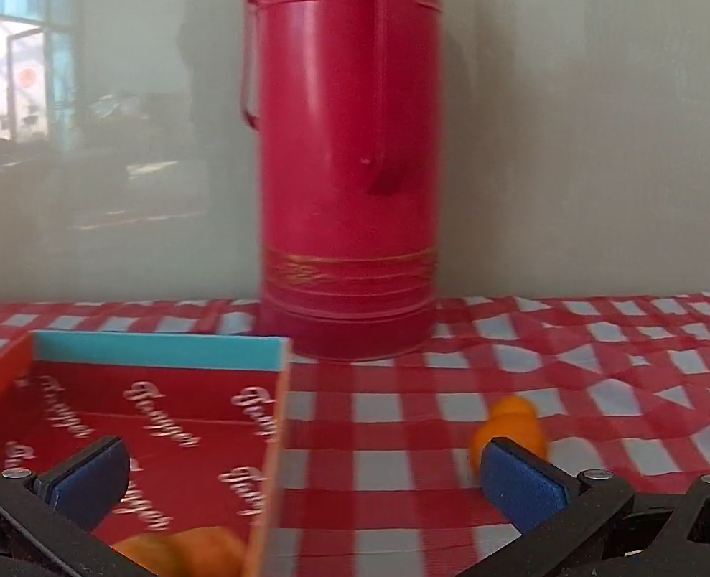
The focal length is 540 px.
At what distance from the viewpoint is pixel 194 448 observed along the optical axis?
0.940ft

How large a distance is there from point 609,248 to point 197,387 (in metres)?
0.46

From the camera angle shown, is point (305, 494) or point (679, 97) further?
point (679, 97)

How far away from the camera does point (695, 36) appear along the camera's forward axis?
47.4 centimetres

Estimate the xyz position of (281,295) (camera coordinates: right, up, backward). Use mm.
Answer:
(-57, -5, -413)

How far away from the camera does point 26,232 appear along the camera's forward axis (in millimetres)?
518

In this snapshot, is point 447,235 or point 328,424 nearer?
point 328,424

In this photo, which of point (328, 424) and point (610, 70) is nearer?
point (328, 424)

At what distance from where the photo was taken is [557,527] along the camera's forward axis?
0.253 feet

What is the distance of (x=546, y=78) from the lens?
494 millimetres

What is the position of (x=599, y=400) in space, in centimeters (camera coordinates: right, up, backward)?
(17.3, -7.6, -34.4)

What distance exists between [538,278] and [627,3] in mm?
326

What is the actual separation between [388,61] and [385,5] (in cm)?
3.5

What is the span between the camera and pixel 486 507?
0.822ft

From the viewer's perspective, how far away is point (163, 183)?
1.677ft

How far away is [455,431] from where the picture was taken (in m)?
0.32

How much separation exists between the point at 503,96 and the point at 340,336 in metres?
0.30

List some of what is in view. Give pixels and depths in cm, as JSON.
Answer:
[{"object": "tall red thermos", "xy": [344, 139], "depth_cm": 35.4}, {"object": "open red box", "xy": [163, 419], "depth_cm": 31.0}]
